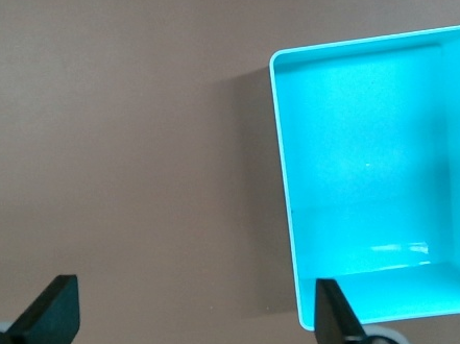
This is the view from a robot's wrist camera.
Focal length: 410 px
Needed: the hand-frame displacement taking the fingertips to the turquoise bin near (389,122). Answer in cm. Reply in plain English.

22.9 cm to the right, 4.0 cm up and 37.3 cm forward, relative to the hand.

